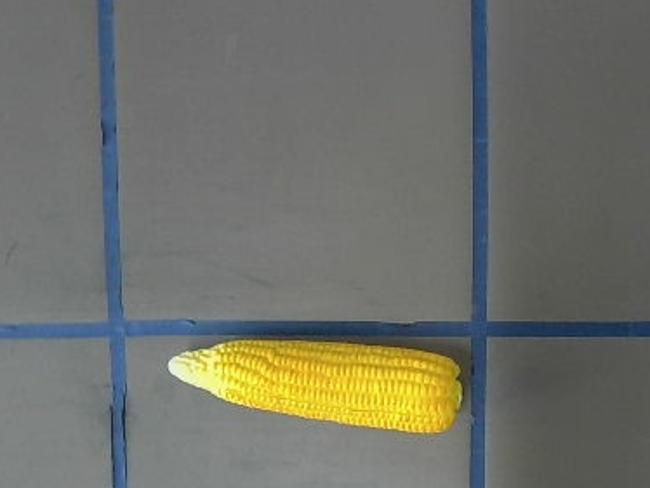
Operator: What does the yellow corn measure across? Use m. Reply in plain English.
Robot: The span of the yellow corn from edge to edge is 0.05m.
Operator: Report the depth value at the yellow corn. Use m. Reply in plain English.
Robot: The camera sees the yellow corn at a depth of 0.48m.
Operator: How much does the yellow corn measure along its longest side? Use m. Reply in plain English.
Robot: Measured along its longest side, the yellow corn is about 0.19m.
